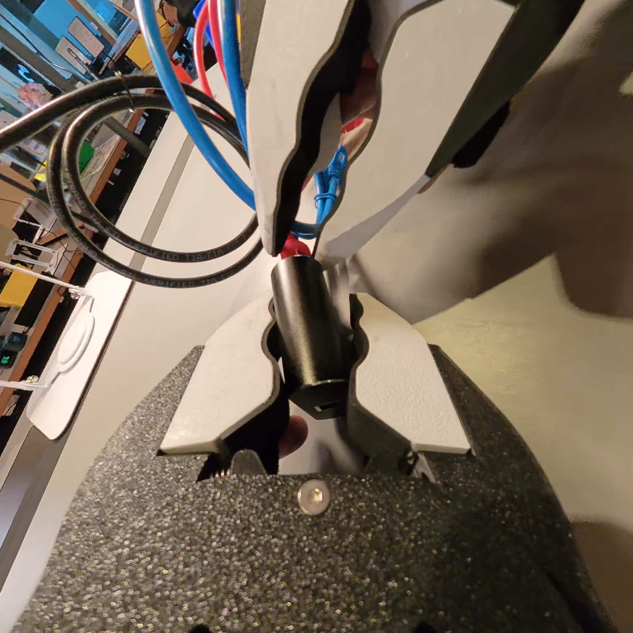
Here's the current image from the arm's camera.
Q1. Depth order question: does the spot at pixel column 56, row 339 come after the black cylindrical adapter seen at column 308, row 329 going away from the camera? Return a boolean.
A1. true

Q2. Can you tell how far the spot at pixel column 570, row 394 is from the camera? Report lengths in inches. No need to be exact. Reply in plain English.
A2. The depth of the spot at pixel column 570, row 394 is 4 in.

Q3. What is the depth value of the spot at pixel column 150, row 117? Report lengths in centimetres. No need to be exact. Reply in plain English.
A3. The depth of the spot at pixel column 150, row 117 is 166 cm.

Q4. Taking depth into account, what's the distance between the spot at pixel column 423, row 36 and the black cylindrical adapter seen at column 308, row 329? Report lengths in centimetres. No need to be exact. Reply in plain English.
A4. The estimated distance from the black cylindrical adapter seen at column 308, row 329 to the spot at pixel column 423, row 36 is 9 cm.

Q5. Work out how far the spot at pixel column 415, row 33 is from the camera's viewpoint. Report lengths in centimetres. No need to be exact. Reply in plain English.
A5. Looking through the camera, the spot at pixel column 415, row 33 is about 7 cm away.

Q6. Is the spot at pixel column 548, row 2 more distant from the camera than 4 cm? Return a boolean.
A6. true

